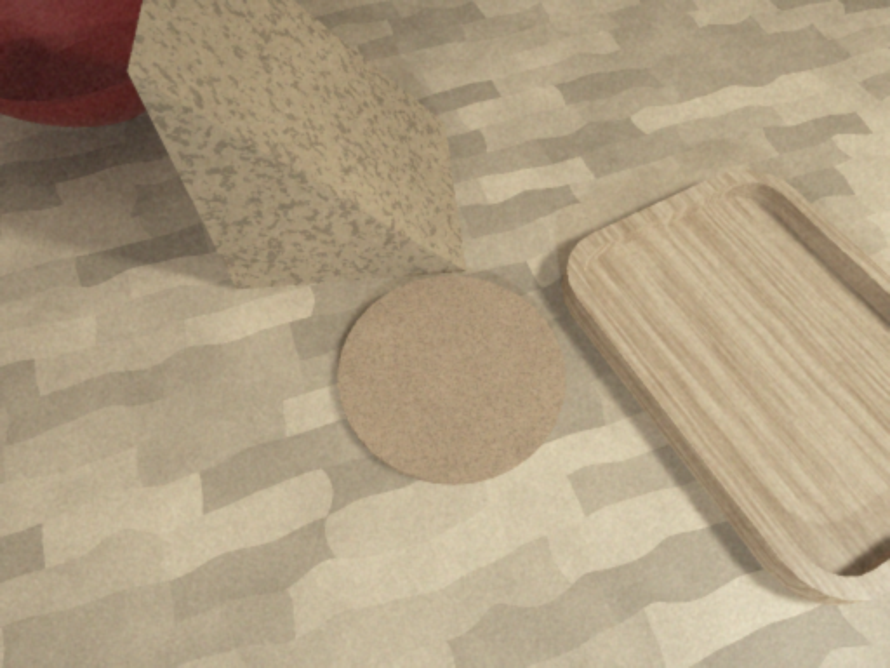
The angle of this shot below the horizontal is 61°.
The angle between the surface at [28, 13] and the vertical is 40°.
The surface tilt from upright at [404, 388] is 90°.
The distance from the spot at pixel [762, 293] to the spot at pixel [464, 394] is 14.9 centimeters.
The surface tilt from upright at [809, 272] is 90°.
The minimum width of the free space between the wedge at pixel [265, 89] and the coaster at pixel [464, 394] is 0.4 centimeters.
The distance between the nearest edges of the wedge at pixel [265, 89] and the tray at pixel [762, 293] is 4.5 centimeters.
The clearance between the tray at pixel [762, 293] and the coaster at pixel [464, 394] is 1.4 centimeters.
